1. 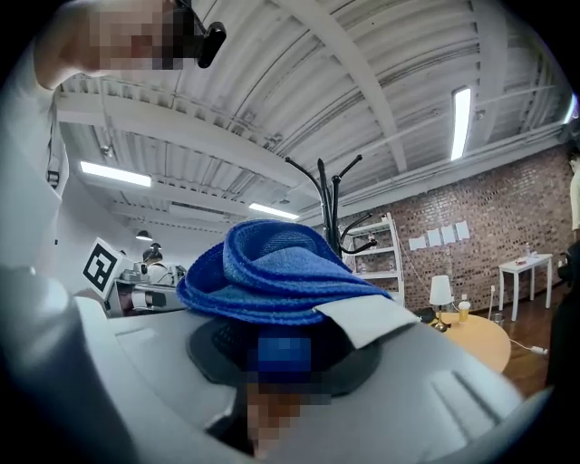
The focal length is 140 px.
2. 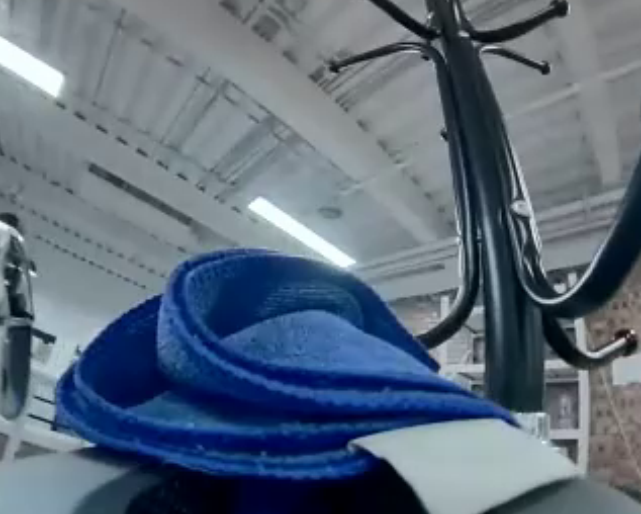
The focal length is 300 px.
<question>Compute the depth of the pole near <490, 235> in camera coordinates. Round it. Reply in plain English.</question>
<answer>Close to 0.2 metres.</answer>
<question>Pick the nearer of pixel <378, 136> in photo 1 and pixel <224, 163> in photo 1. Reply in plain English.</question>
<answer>It's pixel <378, 136> in photo 1.</answer>
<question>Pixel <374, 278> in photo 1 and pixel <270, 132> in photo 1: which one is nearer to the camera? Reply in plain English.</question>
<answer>pixel <270, 132> in photo 1</answer>
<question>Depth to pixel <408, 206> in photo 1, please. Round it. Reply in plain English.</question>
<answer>Somewhere near 2.0 metres.</answer>
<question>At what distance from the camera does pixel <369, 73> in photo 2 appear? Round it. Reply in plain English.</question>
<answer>That's 1.8 metres.</answer>
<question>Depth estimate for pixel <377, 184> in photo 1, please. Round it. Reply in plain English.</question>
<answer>Maybe 2.1 metres.</answer>
